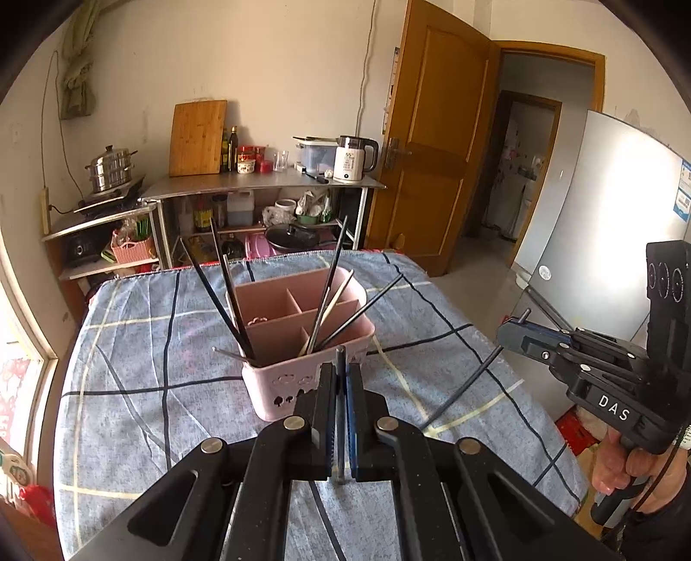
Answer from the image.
the spot at pixel x=471, y=221 distance from viewpoint: 2.93 m
closest to lens, the desk located at x=130, y=410 or the spot at pixel x=508, y=430: the desk located at x=130, y=410
the spot at pixel x=290, y=155 depth estimate: 1.40 m
the pink holder located at x=277, y=389 camera distance: 0.27 m
the spot at pixel x=298, y=407 camera depth: 0.09 m
nearest to cam (the spot at pixel x=172, y=435|the spot at pixel x=288, y=264): the spot at pixel x=172, y=435
